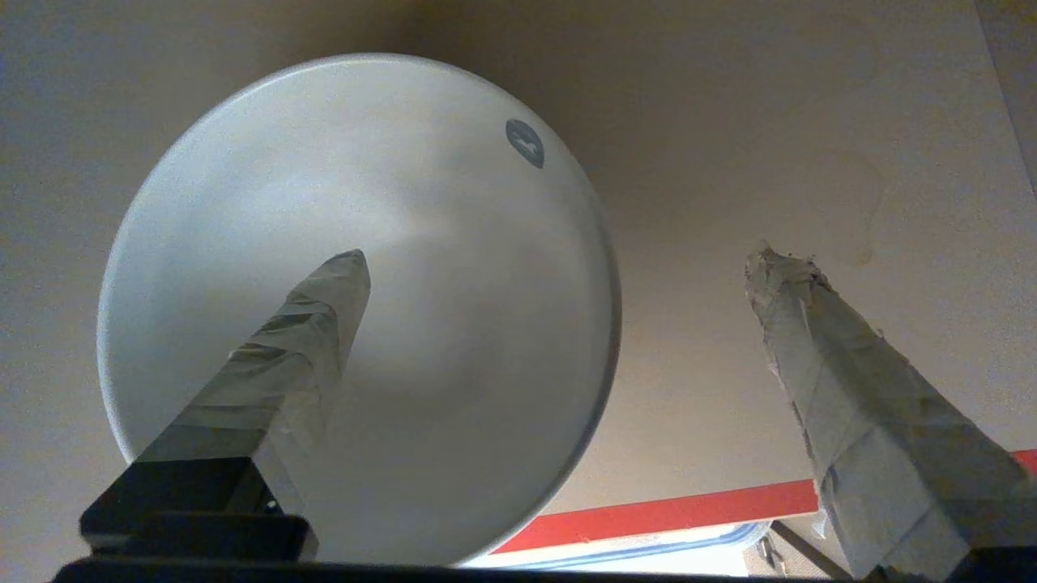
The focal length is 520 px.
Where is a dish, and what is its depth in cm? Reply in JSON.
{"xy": [454, 325], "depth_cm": 16.1}
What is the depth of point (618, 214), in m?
0.18
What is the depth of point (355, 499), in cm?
12.8
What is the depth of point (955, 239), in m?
0.17
